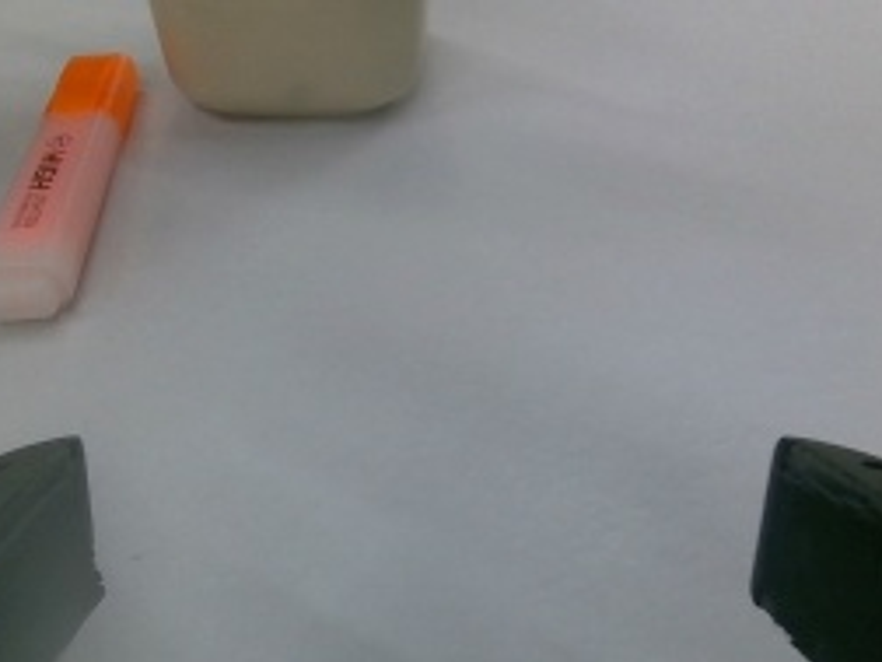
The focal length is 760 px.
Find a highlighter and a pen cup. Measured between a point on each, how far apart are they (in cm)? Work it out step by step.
Highlighter: pixel (29, 267), depth ~ 18.0 cm
Pen cup: pixel (267, 57), depth ~ 21.9 cm
Difference across the image ~ 8.6 cm
Depth difference = 21.9 - 18.0 = 3.9 cm
Distance = sqrt(difference across the image**2 + depth difference**2) = sqrt(8.6**2 + 3.9**2) = 9.4 cm
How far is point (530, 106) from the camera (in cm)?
24.0
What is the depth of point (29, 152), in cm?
21.5
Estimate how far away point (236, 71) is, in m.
0.224
